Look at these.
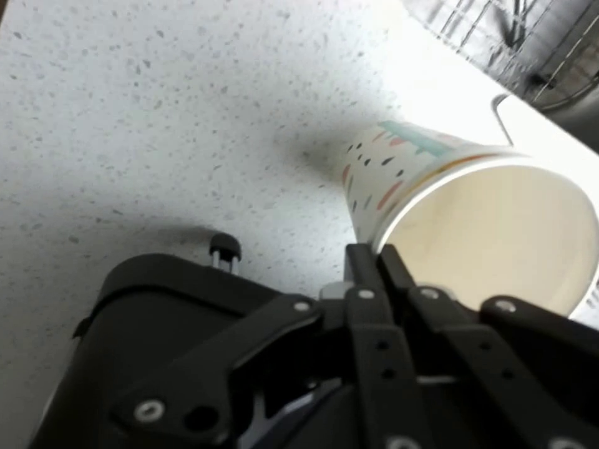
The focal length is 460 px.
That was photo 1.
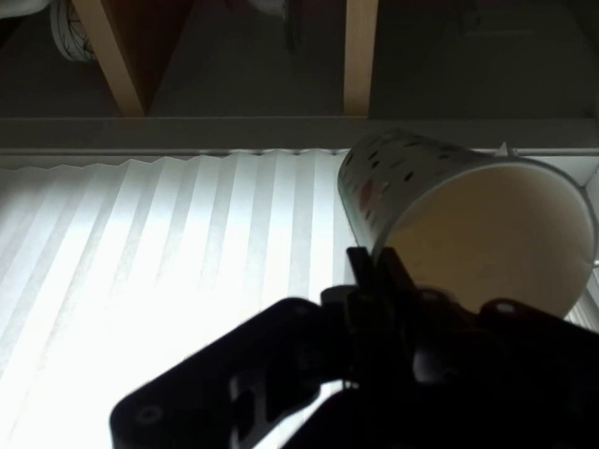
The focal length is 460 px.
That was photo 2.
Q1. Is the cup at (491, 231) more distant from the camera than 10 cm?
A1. Yes.

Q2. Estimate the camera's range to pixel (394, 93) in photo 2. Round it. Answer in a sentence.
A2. The estimated depth of pixel (394, 93) in photo 2 from the camera is 76 cm.

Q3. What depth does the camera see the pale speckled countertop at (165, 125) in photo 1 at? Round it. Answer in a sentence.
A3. The pale speckled countertop at (165, 125) in photo 1 appears at a camera distance of 26 cm.

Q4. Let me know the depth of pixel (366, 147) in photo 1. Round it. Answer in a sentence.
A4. Along the camera's viewing axis, pixel (366, 147) in photo 1 is 24 cm out.

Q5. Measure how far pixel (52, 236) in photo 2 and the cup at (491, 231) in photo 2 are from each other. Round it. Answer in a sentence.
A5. Measured in 3D, the distance from pixel (52, 236) in photo 2 to the cup at (491, 231) in photo 2 is 58 cm.

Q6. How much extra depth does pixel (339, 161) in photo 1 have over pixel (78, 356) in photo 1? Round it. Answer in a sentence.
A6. Pixel (339, 161) in photo 1 sits deeper in the scene than pixel (78, 356) in photo 1, by 10 cm.

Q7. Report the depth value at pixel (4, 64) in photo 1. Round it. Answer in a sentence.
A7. Pixel (4, 64) in photo 1 appears at a camera distance of 23 cm.

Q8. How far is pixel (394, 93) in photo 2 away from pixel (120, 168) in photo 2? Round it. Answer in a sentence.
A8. A straight line from pixel (394, 93) in photo 2 to pixel (120, 168) in photo 2 would be 45 cm long.

